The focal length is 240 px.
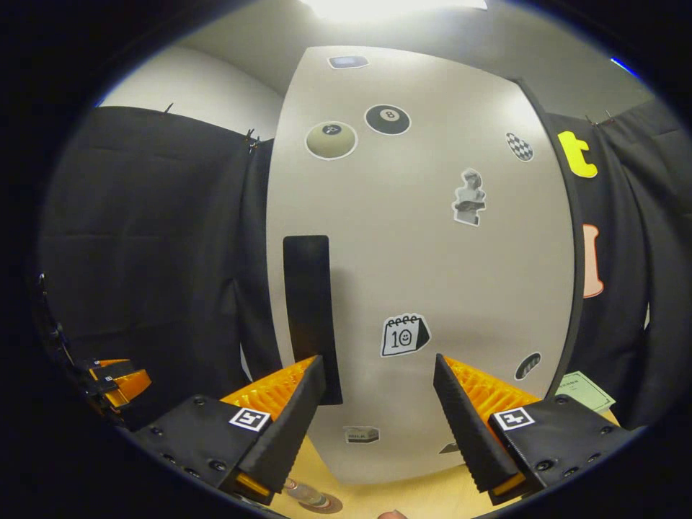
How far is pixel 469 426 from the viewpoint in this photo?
0.06 metres

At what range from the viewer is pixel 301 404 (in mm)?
94

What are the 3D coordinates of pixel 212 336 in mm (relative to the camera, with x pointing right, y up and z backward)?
(-597, -366, -837)

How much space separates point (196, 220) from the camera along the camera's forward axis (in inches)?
38.39

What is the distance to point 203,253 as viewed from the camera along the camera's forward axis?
0.92 meters

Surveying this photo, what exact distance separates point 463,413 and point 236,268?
3.279 ft

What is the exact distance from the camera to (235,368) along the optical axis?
0.85 meters

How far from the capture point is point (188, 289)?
869mm

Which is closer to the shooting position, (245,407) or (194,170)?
(245,407)

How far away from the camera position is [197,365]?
0.85 meters

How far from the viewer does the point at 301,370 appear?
0.417 feet

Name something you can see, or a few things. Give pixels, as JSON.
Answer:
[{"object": "upright handle", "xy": [308, 309]}, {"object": "coaster", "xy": [334, 504]}]

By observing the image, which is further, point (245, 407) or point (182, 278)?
point (182, 278)

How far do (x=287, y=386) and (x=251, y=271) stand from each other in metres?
0.84

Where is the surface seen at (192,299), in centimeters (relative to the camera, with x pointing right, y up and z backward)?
(-70.2, -19.4, -86.7)

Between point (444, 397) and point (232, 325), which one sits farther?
point (232, 325)

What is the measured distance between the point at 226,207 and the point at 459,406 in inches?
46.27

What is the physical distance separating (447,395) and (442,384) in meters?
0.01
